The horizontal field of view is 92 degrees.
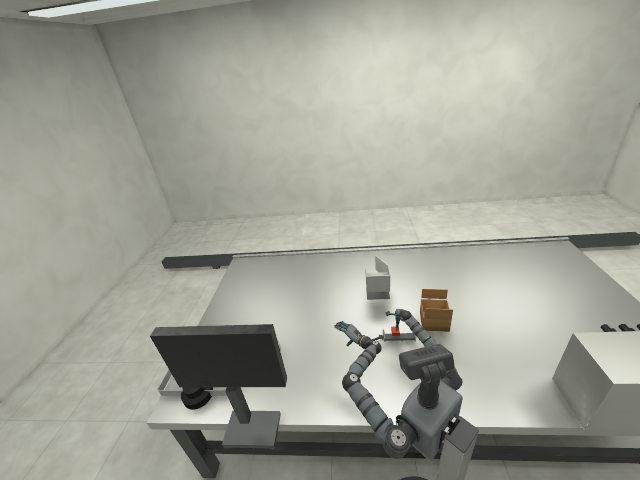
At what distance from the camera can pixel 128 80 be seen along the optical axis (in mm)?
4761

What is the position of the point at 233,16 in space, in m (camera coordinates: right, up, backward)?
(-1.189, 3.072, -4.239)

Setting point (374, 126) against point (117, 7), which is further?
point (374, 126)

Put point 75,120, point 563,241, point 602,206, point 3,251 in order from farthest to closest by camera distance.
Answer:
point 602,206 > point 75,120 > point 3,251 > point 563,241

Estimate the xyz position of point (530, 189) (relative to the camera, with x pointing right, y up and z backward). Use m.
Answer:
(3.582, 0.859, -5.248)

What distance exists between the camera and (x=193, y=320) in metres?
3.687

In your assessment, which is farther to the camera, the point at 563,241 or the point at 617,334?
the point at 563,241

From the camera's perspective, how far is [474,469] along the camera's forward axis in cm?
213.4

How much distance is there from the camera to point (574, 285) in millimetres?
2340

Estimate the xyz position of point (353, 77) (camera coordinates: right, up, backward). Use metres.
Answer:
(0.493, 2.389, -4.534)

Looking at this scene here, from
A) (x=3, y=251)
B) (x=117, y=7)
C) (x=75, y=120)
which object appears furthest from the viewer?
(x=75, y=120)

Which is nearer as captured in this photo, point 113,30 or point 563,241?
point 563,241

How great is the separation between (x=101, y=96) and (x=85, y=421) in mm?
4196

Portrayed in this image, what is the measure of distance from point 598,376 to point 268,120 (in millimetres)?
4825

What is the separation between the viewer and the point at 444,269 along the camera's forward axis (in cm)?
266.5

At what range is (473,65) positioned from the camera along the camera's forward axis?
435.5cm

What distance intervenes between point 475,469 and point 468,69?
4715mm

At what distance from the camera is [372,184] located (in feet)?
17.684

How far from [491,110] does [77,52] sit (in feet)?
19.192

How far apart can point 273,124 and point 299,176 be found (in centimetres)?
94.9

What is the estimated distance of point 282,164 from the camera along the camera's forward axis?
530.7 centimetres

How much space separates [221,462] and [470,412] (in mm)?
1869

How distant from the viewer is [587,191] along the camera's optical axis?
5.201m
